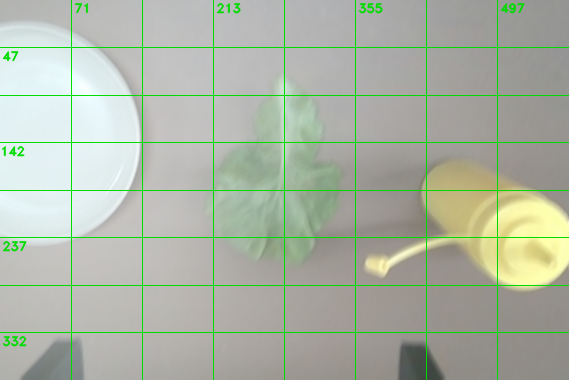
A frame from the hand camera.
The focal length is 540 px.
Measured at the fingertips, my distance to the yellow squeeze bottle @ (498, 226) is 23.4 cm.
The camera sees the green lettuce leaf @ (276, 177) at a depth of 49.1 cm.
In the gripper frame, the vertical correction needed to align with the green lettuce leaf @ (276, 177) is 0.7 cm up.
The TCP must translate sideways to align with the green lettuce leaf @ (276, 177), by 0.9 cm right.
